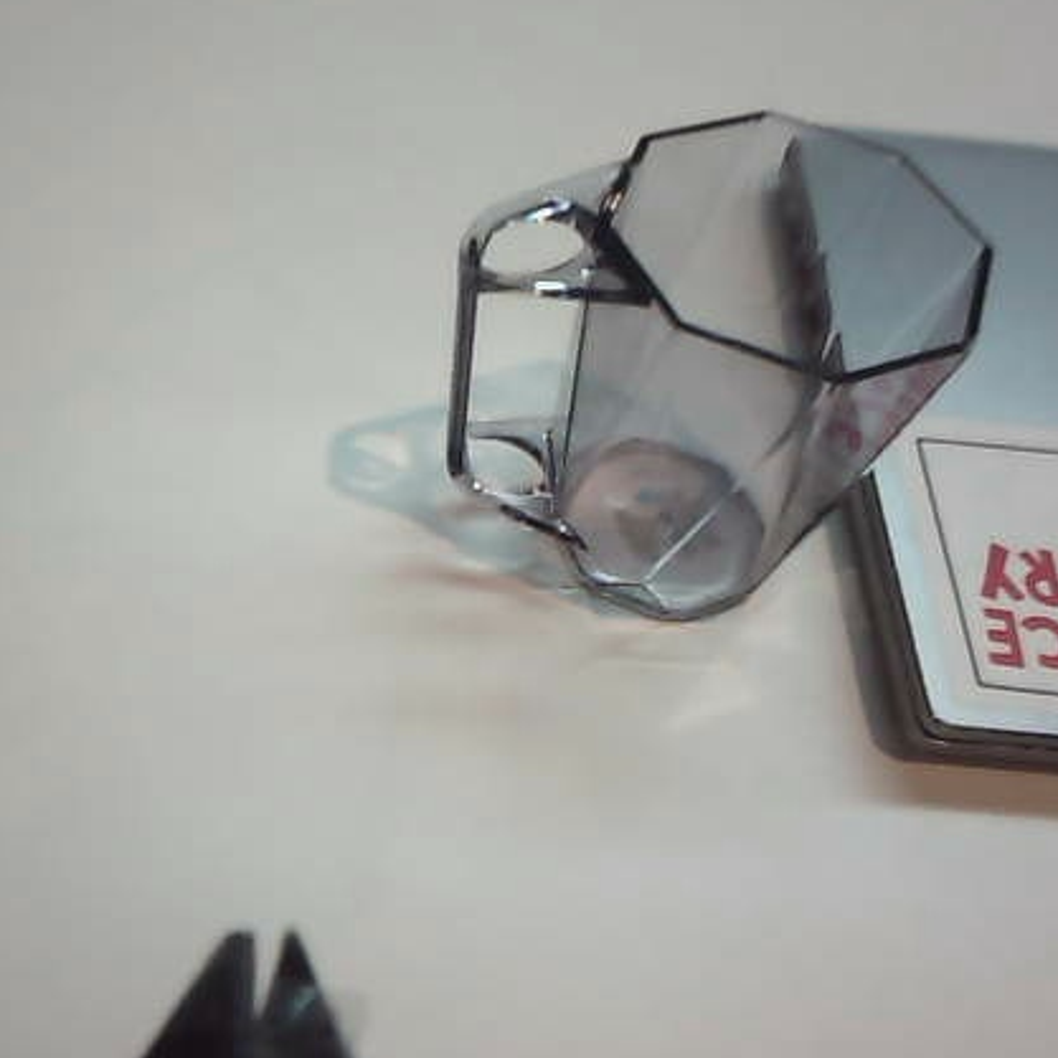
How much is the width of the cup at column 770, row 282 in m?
Approximately 0.124m.
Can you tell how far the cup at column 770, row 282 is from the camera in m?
Approximately 0.267m.
